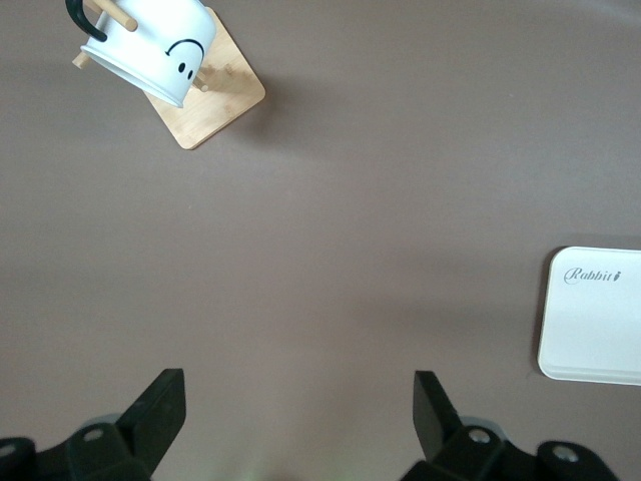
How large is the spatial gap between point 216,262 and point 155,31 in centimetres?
38.2

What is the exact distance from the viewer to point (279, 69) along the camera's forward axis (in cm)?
60.0

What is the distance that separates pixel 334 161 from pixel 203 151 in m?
0.209

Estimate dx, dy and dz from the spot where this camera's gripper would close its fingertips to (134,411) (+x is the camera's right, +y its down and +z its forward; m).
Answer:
(-0.047, -0.011, -0.047)

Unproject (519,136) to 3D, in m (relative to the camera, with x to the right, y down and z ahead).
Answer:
(0.303, -0.167, 0.597)

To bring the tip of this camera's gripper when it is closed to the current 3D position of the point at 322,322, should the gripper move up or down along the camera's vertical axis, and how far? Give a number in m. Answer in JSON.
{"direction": "down", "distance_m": 0.066}

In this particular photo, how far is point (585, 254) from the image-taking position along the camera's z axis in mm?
611

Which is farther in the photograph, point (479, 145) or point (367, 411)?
point (367, 411)

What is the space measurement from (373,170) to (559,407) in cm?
50.5

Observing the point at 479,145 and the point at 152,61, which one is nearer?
the point at 152,61

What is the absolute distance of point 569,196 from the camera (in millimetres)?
605

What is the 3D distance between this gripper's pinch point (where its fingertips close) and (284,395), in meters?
0.540

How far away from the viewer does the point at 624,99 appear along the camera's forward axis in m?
0.584

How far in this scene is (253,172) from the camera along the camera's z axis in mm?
621

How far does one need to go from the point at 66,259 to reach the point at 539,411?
83.9cm

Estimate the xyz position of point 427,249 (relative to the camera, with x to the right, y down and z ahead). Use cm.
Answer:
(16.6, 0.7, 62.4)

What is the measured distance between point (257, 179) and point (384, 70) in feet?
0.847

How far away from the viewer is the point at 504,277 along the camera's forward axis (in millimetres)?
624

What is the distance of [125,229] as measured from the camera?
0.641 m

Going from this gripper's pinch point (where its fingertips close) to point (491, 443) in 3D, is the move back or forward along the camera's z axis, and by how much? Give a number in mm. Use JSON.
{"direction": "back", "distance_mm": 63}

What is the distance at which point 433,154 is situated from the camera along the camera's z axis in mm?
606

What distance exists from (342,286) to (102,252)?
40.5 centimetres

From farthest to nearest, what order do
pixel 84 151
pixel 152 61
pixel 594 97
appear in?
pixel 84 151 > pixel 594 97 > pixel 152 61

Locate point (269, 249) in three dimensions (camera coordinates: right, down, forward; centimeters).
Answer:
(-8.8, 0.7, 63.5)

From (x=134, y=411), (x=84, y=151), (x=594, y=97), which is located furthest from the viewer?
(x=84, y=151)

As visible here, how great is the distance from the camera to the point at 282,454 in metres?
0.678

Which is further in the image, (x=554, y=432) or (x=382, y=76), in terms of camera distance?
(x=554, y=432)
